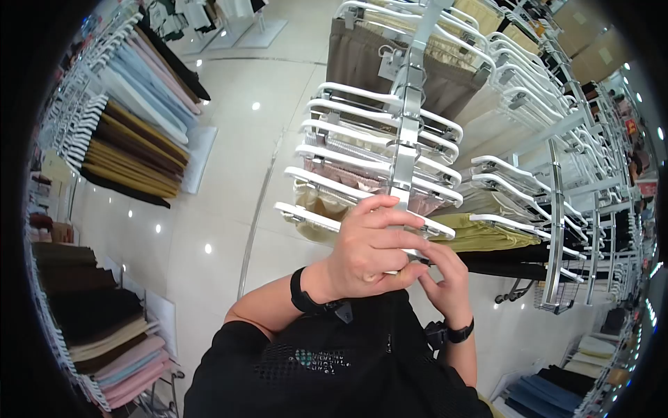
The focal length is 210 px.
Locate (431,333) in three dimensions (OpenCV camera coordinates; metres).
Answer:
(0.155, 0.221, 0.330)

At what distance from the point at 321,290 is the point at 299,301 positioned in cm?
4.4

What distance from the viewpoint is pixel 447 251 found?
0.337m

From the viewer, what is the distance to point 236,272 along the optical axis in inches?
53.31

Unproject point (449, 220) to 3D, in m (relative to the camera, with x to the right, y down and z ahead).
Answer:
(0.268, 0.016, 0.522)

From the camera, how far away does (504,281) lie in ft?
5.163

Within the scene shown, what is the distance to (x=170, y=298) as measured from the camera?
1172mm

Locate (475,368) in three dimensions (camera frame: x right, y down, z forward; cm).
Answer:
(28.7, 34.6, 32.0)

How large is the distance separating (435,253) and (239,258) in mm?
1449

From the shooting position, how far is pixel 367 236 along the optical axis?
222mm

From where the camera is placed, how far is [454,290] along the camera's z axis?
1.013ft

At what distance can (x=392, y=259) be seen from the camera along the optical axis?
0.701 ft

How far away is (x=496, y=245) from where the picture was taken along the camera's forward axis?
0.557m

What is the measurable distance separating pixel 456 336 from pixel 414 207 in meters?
0.301

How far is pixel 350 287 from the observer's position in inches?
8.92

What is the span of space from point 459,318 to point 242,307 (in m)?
0.390

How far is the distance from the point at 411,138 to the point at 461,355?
1.367 feet
